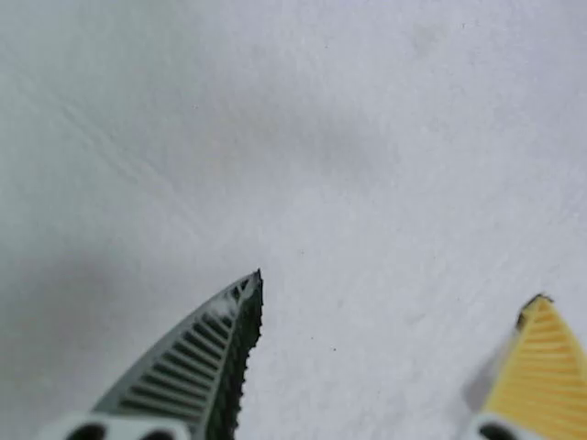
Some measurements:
* **lens-to-spot at pixel <334, 299> distance:** 192 mm.
* **lens-to-spot at pixel <23, 343> distance:** 188 mm.
* **lens-to-spot at pixel <250, 17> distance:** 208 mm.
* **lens-to-spot at pixel <222, 237> distance:** 194 mm.
* **lens-to-spot at pixel <227, 249> distance:** 194 mm.
* **lens-to-spot at pixel <210, 235> distance:** 194 mm.
